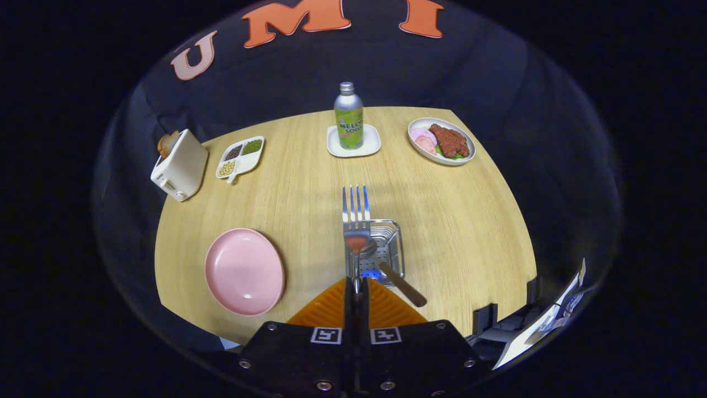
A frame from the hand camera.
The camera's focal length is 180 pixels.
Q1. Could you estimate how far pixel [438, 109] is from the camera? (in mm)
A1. Estimated at 581 mm.

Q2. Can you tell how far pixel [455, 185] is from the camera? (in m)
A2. 0.38 m or so.

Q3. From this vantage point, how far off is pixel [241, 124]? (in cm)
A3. I'd estimate 65 cm.

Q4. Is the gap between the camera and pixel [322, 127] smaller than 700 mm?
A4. Yes

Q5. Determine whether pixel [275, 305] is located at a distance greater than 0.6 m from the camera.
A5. No

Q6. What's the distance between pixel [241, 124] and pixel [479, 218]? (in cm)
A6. My estimate is 97 cm.

